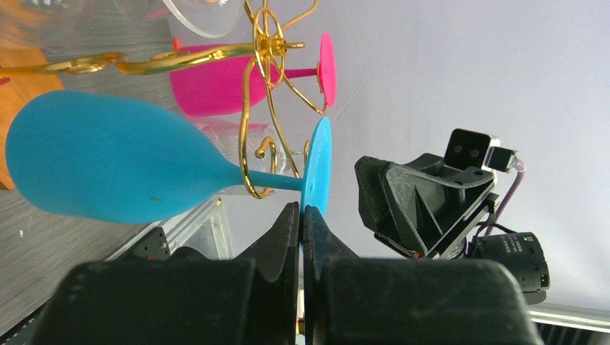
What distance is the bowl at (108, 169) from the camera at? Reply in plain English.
The camera is 15.6 centimeters from the bowl at (108, 169).
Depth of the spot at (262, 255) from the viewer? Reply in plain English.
Depth: 8.4 centimeters.
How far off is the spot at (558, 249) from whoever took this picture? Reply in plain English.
Around 61.4 centimeters.
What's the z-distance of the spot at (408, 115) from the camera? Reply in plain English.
It's 58.5 centimeters away.
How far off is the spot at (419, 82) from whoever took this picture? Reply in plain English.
Close to 55.7 centimeters.
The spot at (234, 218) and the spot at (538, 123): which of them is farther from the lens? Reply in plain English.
Farther: the spot at (234, 218)
